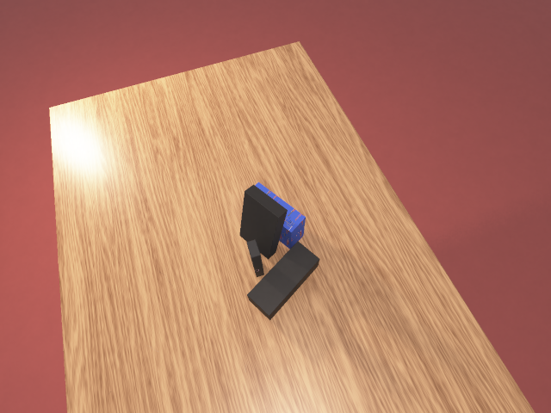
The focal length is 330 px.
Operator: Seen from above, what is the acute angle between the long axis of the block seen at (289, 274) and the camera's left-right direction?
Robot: 48°
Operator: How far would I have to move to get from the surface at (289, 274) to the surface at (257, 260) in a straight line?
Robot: 6.2 cm
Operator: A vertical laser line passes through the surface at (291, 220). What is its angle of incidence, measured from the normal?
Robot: 0°
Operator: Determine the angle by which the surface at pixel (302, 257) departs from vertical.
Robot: 90°
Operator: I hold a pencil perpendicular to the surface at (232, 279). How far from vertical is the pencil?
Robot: 0°
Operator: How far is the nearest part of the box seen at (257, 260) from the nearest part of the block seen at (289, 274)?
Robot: 1.1 cm
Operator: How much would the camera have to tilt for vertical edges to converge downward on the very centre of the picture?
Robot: 28°
